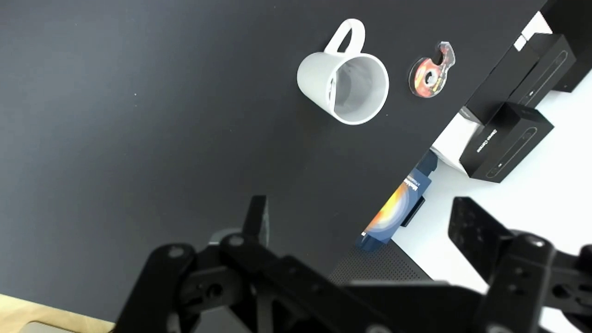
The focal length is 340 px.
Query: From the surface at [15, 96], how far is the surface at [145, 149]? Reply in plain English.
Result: From the surface at [15, 96] to the surface at [145, 149] it is 15.4 cm.
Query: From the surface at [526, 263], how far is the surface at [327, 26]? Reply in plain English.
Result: From the surface at [526, 263] to the surface at [327, 26] it is 46.6 cm.
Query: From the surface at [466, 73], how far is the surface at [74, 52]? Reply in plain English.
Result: From the surface at [466, 73] to the surface at [74, 52] it is 60.8 cm.
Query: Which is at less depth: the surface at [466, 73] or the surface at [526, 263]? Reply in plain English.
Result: Of the surface at [466, 73] and the surface at [526, 263], the shallower in depth is the surface at [526, 263].
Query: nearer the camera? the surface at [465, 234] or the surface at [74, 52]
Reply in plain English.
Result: Between the surface at [465, 234] and the surface at [74, 52], the one closer to the camera is the surface at [465, 234].
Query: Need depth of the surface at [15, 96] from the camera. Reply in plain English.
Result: From the viewpoint of this photo, the surface at [15, 96] is 40.6 cm away.
